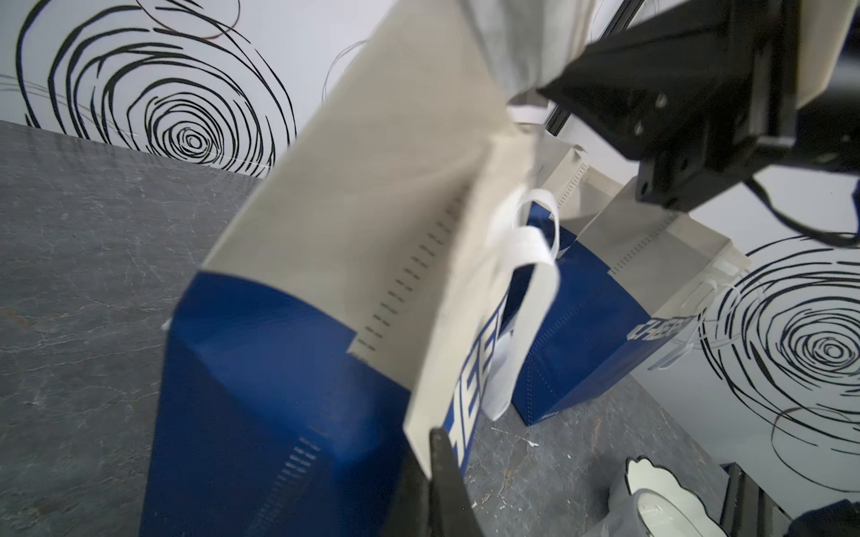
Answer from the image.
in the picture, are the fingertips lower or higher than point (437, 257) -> lower
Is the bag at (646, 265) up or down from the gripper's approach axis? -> down
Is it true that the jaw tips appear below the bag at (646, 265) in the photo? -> yes
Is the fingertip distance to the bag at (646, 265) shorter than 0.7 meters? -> yes
